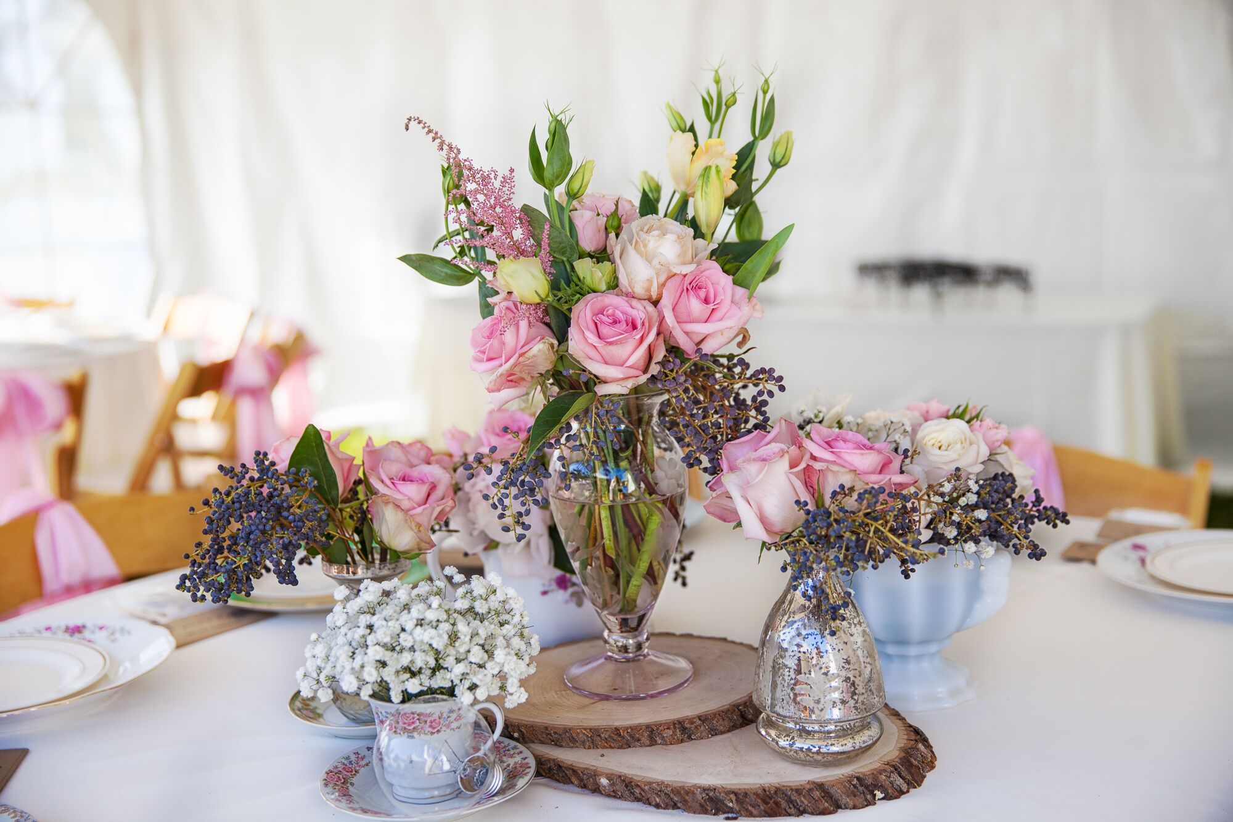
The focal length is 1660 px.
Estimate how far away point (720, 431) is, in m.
1.20
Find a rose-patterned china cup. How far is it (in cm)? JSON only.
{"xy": [435, 749], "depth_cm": 110.1}
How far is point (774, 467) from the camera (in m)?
1.12
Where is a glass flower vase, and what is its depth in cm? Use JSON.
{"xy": [621, 538], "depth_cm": 122.7}
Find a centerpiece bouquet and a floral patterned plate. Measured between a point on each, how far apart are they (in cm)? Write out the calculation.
Centerpiece bouquet: pixel (613, 352), depth ≈ 111.9 cm
Floral patterned plate: pixel (375, 803), depth ≈ 111.1 cm
Difference in the image plane ≈ 34.1 cm
Depth difference = 111.9 − 111.1 = 0.8 cm
Straight-line distance = √(difference in the image plane² + depth difference²) = √(34.1² + 0.8²) = 34.1 cm
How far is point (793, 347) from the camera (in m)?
3.76
